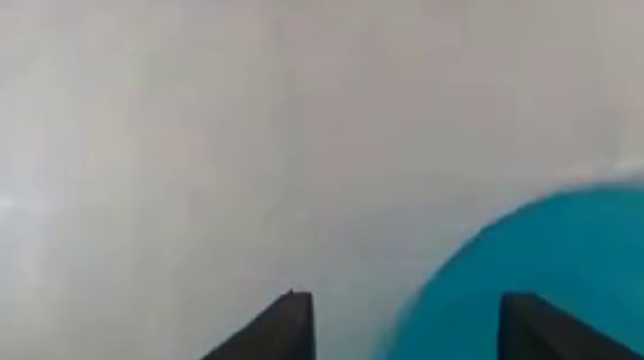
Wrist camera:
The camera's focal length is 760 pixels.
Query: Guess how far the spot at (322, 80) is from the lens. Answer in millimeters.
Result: 183mm.
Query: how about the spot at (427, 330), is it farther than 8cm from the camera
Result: Yes
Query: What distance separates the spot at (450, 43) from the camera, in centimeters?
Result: The depth is 19.5cm.
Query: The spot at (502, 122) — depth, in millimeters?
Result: Around 195mm.
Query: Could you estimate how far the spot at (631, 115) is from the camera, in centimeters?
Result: Its depth is about 20.8cm.
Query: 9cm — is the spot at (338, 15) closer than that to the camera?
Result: No
